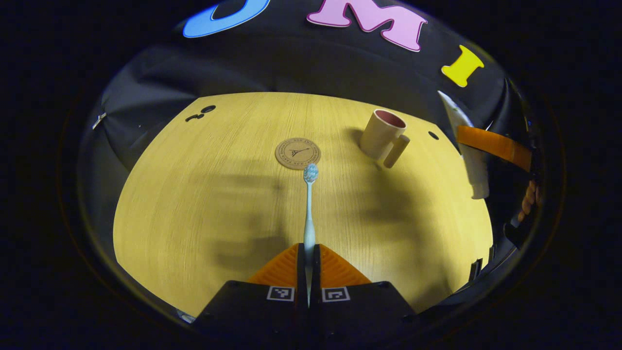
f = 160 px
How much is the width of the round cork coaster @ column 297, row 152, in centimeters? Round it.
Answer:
9 centimeters.
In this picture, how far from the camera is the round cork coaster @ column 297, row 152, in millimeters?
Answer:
307 millimeters.
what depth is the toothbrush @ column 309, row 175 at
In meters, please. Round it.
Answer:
0.17 meters.
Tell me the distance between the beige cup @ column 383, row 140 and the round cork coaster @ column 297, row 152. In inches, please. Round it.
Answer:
7 inches.
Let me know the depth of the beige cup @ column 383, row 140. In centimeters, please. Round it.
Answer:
28 centimeters.
